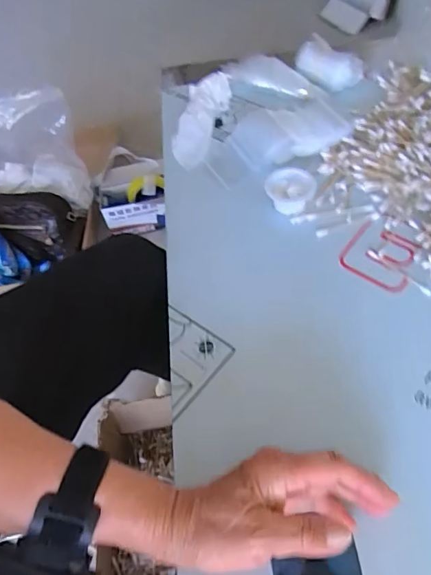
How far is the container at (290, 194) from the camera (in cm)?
50.7
